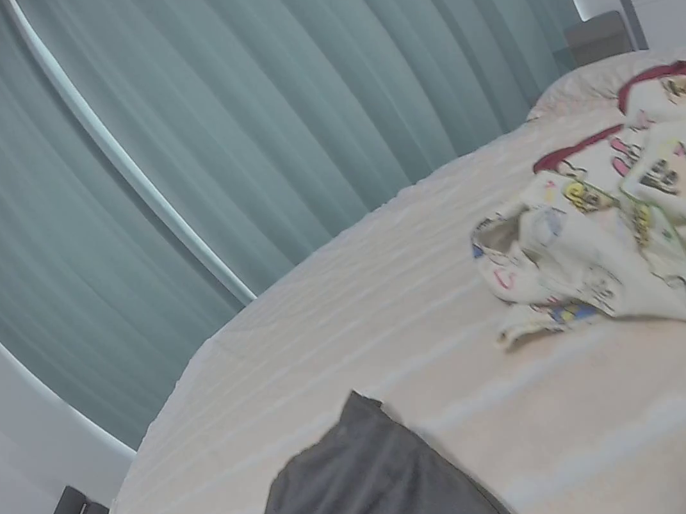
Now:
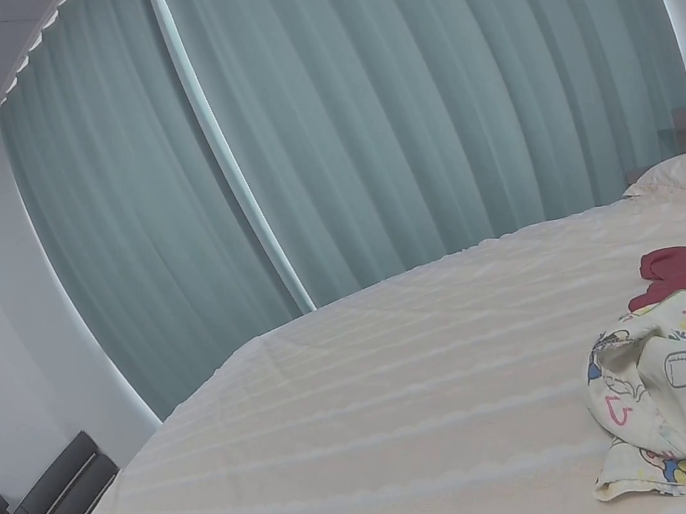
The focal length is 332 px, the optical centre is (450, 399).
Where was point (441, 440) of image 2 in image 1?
[377, 355]
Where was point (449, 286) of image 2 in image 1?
[373, 239]
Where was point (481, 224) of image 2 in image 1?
[398, 178]
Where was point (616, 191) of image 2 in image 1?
[520, 118]
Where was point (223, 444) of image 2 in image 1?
[200, 434]
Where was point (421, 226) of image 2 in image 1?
[341, 194]
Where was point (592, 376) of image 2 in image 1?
[476, 255]
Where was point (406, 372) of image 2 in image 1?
[343, 316]
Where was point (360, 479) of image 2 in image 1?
[317, 407]
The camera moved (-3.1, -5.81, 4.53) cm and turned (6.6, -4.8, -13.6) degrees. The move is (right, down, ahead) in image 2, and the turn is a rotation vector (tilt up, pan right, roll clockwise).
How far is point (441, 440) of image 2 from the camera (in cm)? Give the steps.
Same point in image 1: (377, 355)
Lens distortion: small
With the camera's turn undone = (377, 355) rotated by (-6.6, 4.8, 13.6) degrees = (414, 381)
Shift in y = 381 - 440 = -59 px
Pixels from centre = 381 - 399 = -18 px
Depth = (focal length · move down - pixels from centre · move ahead) / shift = (332 · (-5.81) - (-18) · 4.53) / (-59) = (-1928.92 - (-81.54)) / (-59) = -1847.38 / (-59) = 31.3 cm
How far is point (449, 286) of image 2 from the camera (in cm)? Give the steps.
Same point in image 1: (373, 239)
Lens distortion: too large to triangulate
Estimated depth ≈ 68.8 cm
